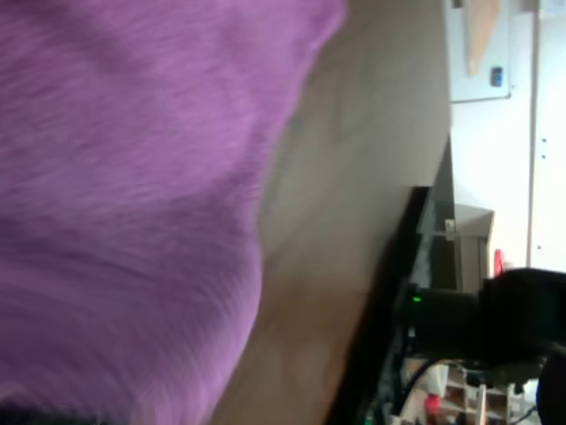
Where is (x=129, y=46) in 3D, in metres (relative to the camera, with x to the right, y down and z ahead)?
(-0.050, -0.054, 0.151)

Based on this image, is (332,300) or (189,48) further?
(332,300)

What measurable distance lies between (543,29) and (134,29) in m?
3.67

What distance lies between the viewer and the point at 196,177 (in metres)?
0.18

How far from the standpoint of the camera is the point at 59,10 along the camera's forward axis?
0.13m

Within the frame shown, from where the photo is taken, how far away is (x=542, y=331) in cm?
32.0

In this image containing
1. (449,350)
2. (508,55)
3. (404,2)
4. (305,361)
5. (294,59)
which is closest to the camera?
(294,59)

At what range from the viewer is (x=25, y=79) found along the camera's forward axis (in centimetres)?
12.3

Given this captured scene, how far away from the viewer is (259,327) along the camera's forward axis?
0.757 ft

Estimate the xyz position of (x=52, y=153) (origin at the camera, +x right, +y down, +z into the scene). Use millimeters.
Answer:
(-63, -16, 129)

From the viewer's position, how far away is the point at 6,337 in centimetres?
11.6

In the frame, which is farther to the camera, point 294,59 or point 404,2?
point 404,2

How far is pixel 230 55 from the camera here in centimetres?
19.8

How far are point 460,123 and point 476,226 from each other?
36.46 inches

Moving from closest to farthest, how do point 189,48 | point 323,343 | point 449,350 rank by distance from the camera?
point 189,48
point 323,343
point 449,350

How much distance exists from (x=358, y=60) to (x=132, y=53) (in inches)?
9.43

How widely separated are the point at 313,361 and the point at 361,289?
10.1cm

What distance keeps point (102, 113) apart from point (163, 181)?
0.03 metres

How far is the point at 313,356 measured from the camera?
0.29m

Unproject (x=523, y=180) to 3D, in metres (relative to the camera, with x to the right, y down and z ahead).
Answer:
(1.990, -0.265, 3.452)

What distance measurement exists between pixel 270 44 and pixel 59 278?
0.500 ft

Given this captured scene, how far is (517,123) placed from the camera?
3.33 metres

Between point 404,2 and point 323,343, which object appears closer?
point 323,343
